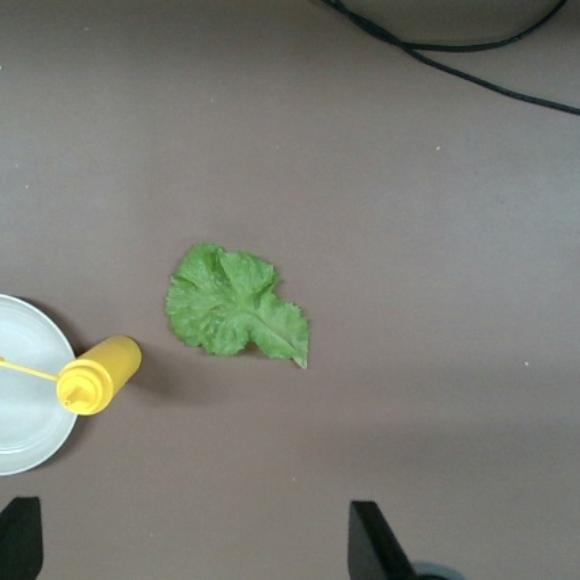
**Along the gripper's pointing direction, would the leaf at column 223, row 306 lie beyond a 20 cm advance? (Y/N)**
Y.

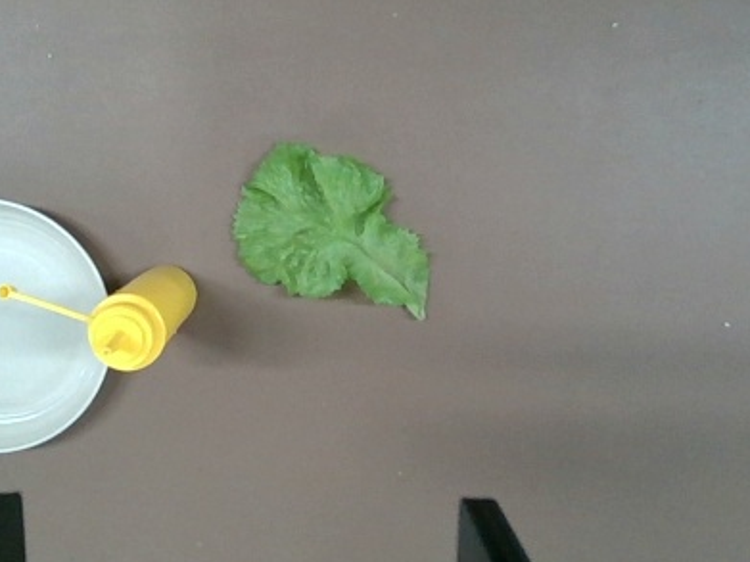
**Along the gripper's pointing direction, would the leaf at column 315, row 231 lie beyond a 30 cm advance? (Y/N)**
Y.

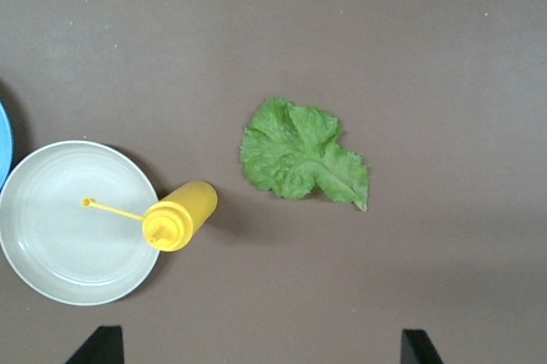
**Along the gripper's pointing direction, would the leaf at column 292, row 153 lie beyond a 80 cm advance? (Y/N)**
N.

